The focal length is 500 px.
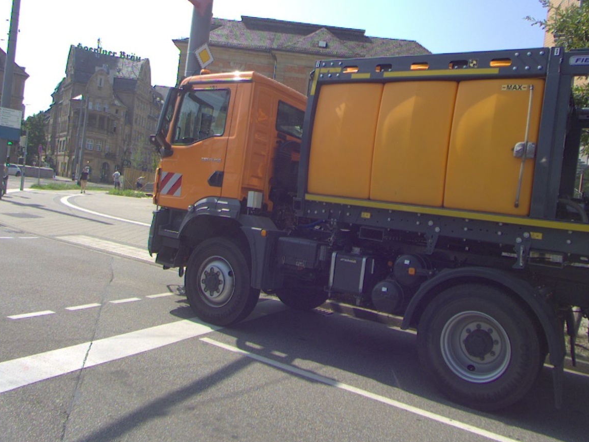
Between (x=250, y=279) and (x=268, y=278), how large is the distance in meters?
0.25

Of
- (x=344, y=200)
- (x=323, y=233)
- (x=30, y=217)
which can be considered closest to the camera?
(x=344, y=200)

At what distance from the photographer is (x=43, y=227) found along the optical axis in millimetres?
14241

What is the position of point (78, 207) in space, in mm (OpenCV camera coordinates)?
(-9087, -548, 21129)

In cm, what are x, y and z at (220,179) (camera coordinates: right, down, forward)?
(-89, -48, 605)

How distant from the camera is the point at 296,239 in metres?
5.91

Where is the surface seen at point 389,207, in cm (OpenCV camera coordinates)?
(92, -13, 484)

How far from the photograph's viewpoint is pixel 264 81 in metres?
6.09

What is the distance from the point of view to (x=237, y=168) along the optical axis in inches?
233

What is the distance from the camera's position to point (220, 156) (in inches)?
239

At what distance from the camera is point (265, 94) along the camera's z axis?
6072 millimetres

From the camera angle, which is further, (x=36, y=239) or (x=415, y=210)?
(x=36, y=239)

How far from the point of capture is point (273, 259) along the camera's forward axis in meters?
5.65

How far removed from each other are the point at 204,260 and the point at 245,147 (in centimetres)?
143

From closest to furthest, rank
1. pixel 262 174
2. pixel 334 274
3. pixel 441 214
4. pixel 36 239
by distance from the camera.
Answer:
pixel 441 214 < pixel 334 274 < pixel 262 174 < pixel 36 239

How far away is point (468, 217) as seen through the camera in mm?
4453

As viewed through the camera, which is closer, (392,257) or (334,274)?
(392,257)

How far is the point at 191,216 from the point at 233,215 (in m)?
0.69

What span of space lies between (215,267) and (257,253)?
789 mm

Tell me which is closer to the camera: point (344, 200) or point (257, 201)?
point (344, 200)

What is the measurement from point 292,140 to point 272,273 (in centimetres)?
190

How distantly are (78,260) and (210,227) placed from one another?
445cm

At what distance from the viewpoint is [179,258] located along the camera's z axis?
700 centimetres
